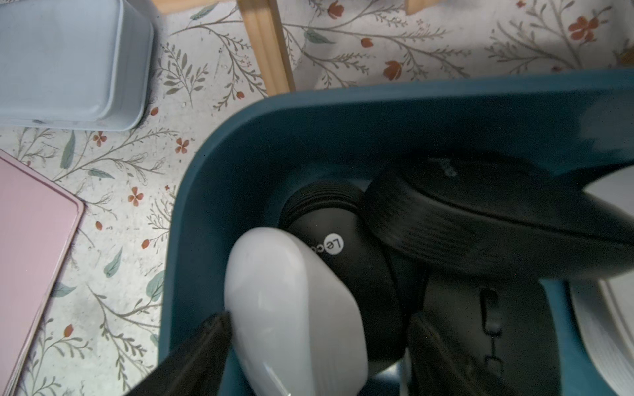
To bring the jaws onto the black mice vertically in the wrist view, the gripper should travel 1.5 cm up.
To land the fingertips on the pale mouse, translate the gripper 0.8 cm left, 1.8 cm up and 0.7 cm back.
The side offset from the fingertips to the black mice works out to 2.0 cm right.
